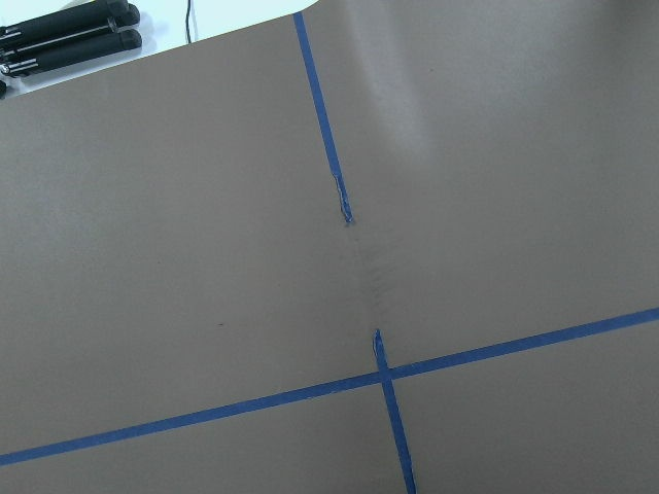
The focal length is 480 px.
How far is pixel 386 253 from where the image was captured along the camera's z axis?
456 millimetres

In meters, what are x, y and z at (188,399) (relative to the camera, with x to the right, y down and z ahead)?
(-0.133, 0.142, 0.452)

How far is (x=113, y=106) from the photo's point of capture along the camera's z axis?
53.8cm

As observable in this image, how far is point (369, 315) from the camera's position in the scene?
44.6 centimetres

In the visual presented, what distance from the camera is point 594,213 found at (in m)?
0.437

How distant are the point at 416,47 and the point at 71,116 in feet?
1.282

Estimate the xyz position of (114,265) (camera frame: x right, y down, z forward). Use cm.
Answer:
(-22.2, 1.6, 49.4)

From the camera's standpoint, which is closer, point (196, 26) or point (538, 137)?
point (538, 137)

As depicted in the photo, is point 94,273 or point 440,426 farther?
point 94,273

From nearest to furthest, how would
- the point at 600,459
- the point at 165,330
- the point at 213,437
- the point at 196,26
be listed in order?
the point at 600,459 → the point at 213,437 → the point at 165,330 → the point at 196,26

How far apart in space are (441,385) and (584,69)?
0.337 meters

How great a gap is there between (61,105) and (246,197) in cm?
25.6

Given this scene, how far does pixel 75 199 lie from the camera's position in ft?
1.701

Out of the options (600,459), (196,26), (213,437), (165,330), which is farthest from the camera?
(196,26)

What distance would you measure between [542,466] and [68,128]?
587mm

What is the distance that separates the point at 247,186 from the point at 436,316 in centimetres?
22.8

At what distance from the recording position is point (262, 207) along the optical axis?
0.485 meters

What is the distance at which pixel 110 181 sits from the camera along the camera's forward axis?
0.517 m

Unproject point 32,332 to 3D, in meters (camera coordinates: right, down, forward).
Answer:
(-0.306, 0.085, 0.490)

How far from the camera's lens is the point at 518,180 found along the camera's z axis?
1.488 ft

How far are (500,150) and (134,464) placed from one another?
1.500 feet

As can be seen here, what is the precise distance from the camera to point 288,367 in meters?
0.445

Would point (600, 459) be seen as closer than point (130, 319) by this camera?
Yes
